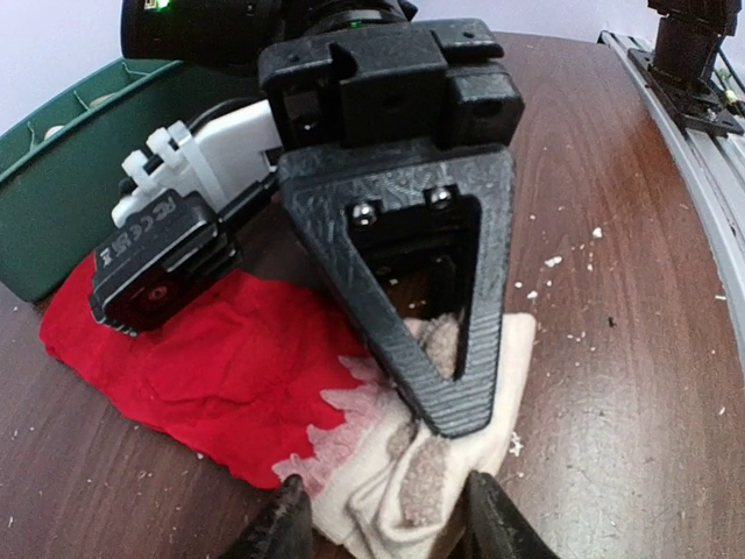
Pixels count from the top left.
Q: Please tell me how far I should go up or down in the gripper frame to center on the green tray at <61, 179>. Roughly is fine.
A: The up/down offset of the green tray at <61, 179> from the tool axis, in gripper coordinates, is 3 in up.
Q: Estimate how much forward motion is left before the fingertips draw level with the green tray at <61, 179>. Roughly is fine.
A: Measured along the approach axis, the fingertips are short of the green tray at <61, 179> by 4 in.
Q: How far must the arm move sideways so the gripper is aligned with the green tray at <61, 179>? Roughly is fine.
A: Compared with the fingertips, the green tray at <61, 179> sits off to the side by 7 in left.
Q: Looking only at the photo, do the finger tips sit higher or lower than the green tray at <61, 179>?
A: The finger tips are lower in the photo.
